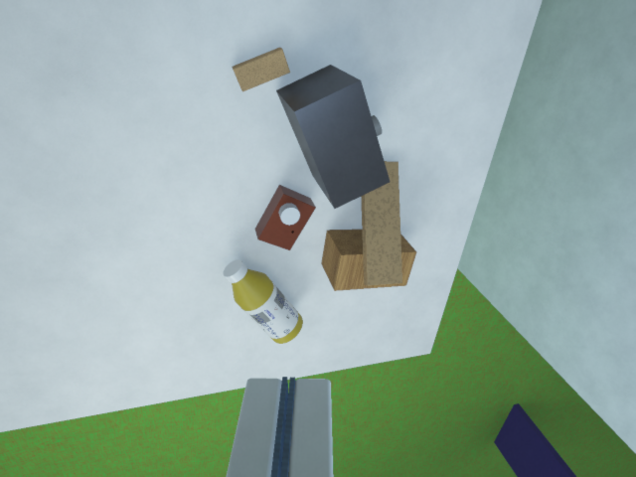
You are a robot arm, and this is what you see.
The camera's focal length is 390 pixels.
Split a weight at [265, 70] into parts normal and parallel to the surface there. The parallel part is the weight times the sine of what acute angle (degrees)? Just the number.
0
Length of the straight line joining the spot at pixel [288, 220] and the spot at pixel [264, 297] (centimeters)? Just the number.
12
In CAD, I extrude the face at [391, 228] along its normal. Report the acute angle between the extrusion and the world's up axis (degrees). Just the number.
33
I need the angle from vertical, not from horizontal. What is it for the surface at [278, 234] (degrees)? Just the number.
90
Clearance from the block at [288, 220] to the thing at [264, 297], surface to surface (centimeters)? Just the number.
4
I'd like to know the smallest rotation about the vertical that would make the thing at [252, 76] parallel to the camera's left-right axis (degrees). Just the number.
18
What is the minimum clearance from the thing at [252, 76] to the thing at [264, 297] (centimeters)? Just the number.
22
